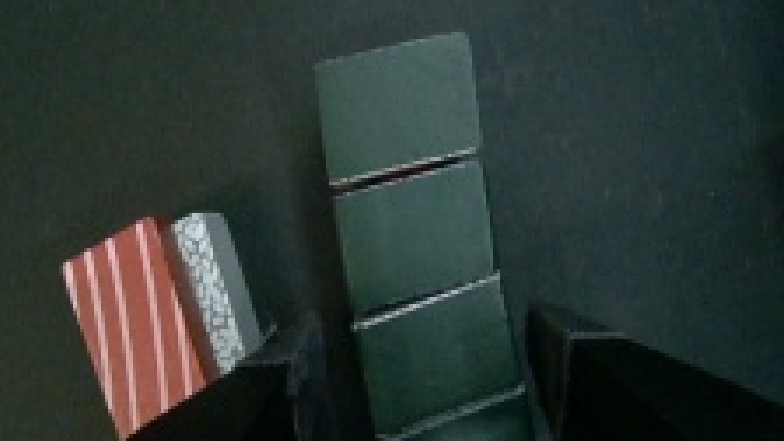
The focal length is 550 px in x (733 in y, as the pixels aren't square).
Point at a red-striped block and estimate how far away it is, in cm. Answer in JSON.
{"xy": [145, 351], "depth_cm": 11.6}
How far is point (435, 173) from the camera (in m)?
0.108
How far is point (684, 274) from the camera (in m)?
0.148
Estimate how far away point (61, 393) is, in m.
0.139
